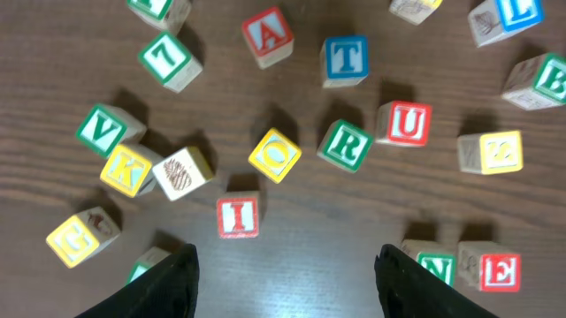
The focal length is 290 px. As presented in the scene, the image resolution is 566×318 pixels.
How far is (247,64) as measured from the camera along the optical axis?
23.9 cm

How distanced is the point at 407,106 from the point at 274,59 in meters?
0.108

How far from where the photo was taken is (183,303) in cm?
8.7

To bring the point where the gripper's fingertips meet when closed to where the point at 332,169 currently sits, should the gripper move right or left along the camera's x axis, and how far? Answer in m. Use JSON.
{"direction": "right", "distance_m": 0.041}

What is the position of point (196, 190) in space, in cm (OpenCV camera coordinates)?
(-7.5, 2.6, 24.3)

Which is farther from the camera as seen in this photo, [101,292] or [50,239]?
[101,292]

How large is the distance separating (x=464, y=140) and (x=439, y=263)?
0.100 meters

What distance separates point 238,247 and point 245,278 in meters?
0.028

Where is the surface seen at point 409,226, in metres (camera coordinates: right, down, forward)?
(0.107, 0.058, 0.246)

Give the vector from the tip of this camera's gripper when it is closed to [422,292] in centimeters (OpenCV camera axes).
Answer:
(3.1, -0.4, -3.3)

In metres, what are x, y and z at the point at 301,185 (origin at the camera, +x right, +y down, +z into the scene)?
(0.014, 0.022, 0.243)

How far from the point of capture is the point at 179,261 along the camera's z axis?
0.274 ft

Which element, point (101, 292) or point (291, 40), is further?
point (101, 292)

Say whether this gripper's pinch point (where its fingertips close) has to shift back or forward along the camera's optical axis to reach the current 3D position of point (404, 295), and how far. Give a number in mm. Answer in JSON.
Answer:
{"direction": "back", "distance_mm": 27}

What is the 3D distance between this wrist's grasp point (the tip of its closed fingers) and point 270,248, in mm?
157

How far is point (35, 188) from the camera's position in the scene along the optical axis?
0.796ft

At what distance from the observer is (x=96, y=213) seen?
23.3 centimetres

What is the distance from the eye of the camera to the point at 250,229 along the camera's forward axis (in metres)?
0.215

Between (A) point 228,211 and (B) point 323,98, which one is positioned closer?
(A) point 228,211

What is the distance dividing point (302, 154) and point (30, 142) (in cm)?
23.1

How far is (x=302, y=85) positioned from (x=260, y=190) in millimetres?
95

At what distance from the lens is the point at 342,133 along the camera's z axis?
0.212 meters

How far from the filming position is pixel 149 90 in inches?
9.42

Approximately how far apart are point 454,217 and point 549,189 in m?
0.086

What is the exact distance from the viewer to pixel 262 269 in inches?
9.72
